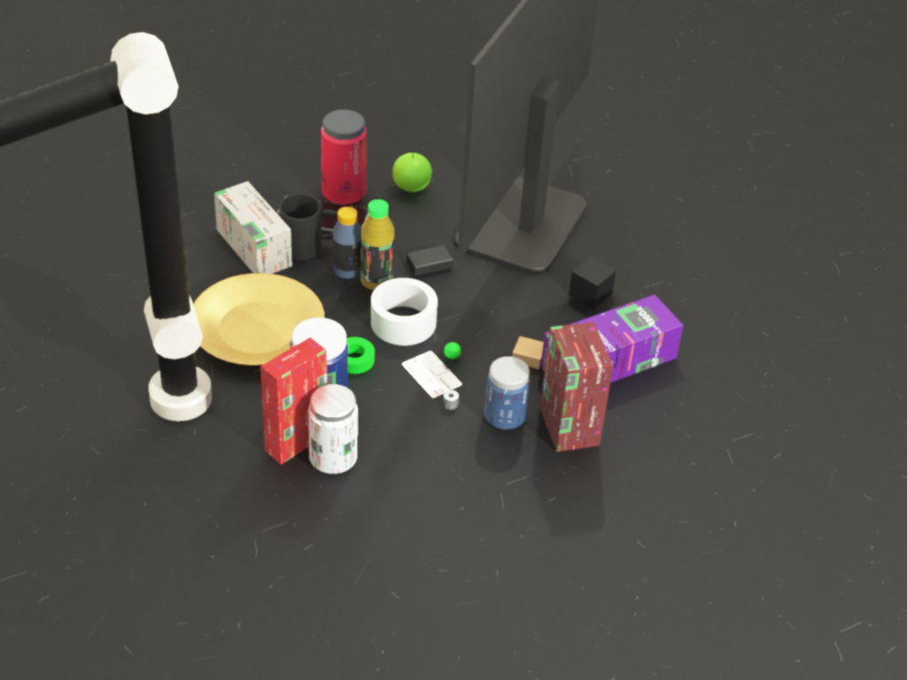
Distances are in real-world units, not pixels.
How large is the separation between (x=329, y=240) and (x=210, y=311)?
0.859 feet

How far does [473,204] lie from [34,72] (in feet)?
3.388

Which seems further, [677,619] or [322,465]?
[322,465]

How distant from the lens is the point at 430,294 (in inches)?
93.12

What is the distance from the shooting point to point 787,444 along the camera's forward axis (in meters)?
2.238

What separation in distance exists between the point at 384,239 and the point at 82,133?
2.224 ft

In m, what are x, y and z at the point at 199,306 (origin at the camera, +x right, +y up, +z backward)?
(-0.394, 0.052, -2.359)

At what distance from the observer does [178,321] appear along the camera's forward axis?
208.7cm

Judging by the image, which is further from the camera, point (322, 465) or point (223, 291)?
point (223, 291)

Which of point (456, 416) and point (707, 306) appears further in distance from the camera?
point (707, 306)

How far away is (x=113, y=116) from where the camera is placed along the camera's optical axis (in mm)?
2742

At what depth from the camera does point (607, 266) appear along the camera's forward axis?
2.430 m

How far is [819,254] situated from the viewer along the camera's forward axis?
2558mm

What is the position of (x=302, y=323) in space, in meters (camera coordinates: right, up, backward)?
(-0.217, 0.024, -2.185)

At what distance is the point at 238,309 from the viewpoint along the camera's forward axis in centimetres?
238.3

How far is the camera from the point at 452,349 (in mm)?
2315

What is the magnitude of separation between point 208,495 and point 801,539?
0.825 meters
